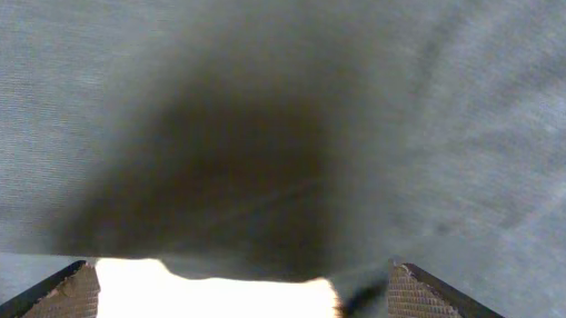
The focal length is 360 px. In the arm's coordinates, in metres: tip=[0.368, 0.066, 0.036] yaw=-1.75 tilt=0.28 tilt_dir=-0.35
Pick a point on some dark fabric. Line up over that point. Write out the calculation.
Dark fabric: at (264, 116)
Spot straight below the gripper: (237, 224)
Offset right in the image ~ 0.010 m
Offset up in the image ~ 0.041 m
Image right, in the arm's axes = (cos(yaw), sin(yaw)) = (cos(-1.75), sin(-1.75)) = (-0.178, -0.984)
Image up, in the arm's axes = (-sin(yaw), cos(yaw)) = (0.984, -0.178)
Move = offset right * image right + offset up * image up = 0.010 * (-0.178, -0.984) + 0.041 * (0.984, -0.178) = (0.039, -0.017) m
New position = tip + move = (0.368, 0.066) + (0.039, -0.017) = (0.407, 0.049) m
Length of the move = sqrt(0.039**2 + (-0.017)**2) = 0.043 m
Lined up already (within 0.02 m)? 0.043 >= 0.02, so no
